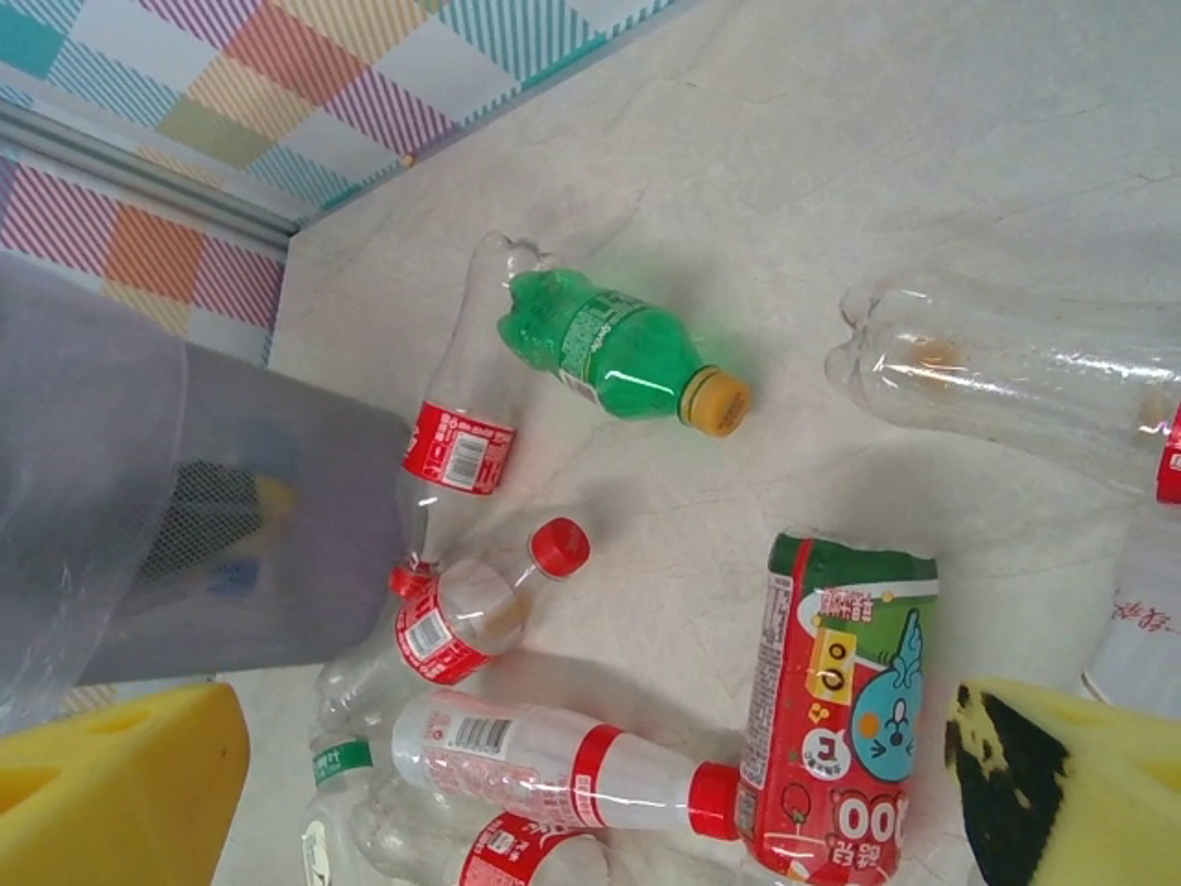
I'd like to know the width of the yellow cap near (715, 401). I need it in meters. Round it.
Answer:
About 0.03 m.
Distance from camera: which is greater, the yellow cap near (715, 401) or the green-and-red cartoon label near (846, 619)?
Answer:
the yellow cap
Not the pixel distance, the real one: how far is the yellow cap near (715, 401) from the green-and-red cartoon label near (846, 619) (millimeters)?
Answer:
The distance is about 121 mm.
